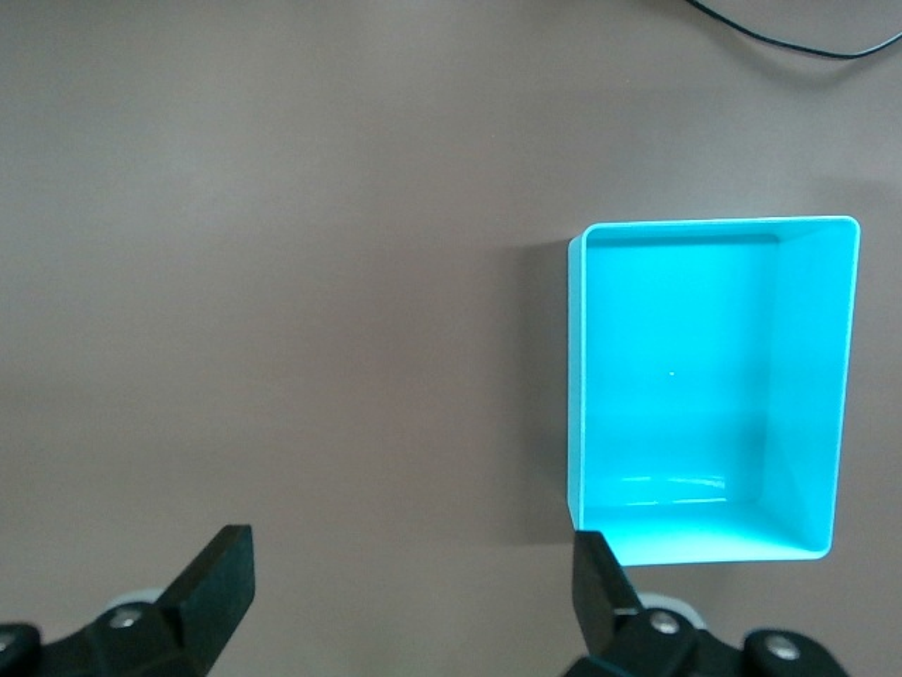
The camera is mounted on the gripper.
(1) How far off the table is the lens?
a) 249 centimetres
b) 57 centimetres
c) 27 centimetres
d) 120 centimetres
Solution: b
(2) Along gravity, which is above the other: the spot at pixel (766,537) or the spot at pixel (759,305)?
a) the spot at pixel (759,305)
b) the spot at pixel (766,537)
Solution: b
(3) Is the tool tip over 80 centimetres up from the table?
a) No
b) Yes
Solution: a
